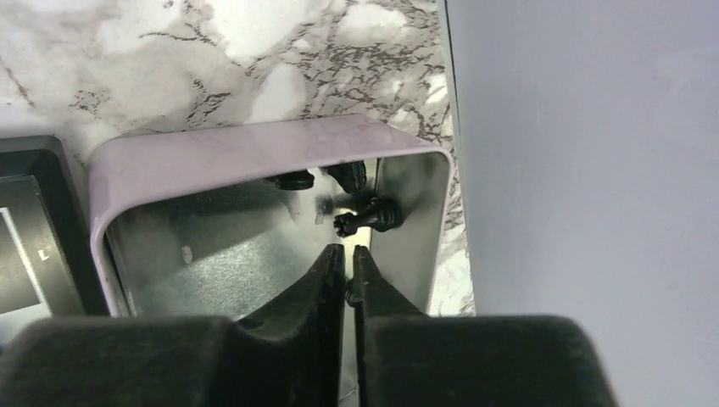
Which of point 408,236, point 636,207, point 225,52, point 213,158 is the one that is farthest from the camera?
point 636,207

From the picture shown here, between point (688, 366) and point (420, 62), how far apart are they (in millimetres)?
239

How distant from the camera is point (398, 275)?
18.2 centimetres

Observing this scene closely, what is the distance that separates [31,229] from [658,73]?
0.23 meters

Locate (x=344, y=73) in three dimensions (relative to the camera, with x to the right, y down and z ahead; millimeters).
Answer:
(-7, -55, 154)

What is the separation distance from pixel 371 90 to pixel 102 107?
10.2cm

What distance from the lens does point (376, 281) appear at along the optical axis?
103mm

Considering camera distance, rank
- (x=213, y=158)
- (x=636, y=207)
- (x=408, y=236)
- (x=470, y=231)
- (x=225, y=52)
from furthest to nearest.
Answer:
(x=470, y=231) > (x=636, y=207) > (x=408, y=236) > (x=225, y=52) > (x=213, y=158)

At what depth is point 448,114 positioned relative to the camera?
7.76 inches

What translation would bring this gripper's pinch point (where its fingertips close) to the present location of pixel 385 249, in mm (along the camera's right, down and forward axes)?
(17, 4, 39)

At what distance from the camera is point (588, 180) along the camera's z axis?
20.8 cm

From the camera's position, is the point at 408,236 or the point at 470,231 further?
the point at 470,231

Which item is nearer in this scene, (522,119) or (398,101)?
(398,101)

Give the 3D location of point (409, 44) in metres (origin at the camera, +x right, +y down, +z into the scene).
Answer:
(0.021, -0.073, 0.165)

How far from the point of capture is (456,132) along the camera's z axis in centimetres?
27.9

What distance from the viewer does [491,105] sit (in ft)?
0.79

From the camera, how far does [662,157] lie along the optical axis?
0.551 feet

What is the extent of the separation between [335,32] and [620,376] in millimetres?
313

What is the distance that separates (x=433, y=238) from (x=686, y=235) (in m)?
0.13

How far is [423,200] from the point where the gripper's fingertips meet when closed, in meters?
0.04

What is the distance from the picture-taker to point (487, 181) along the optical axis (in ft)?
0.93

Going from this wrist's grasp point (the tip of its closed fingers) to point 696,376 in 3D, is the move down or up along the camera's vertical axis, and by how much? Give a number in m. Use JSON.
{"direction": "down", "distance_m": 0.083}

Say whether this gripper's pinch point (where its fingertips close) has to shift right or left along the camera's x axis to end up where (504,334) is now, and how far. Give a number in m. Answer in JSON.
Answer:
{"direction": "right", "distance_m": 0.018}

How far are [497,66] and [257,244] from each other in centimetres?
17.3

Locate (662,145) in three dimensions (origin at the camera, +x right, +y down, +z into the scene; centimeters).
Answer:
(13.7, -2.7, 16.5)

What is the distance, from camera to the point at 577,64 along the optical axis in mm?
179

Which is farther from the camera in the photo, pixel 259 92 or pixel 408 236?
pixel 408 236
